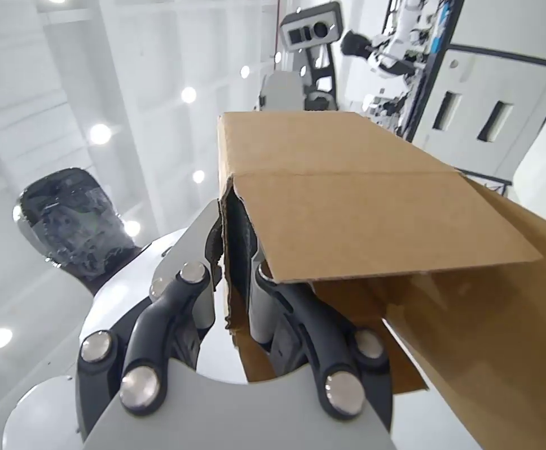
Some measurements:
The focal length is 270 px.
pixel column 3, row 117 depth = 228.7 cm
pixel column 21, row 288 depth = 291.4 cm
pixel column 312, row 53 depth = 30.3 cm
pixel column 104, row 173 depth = 348.5 cm
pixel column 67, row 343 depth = 363.5 cm
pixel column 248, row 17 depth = 473.6 cm
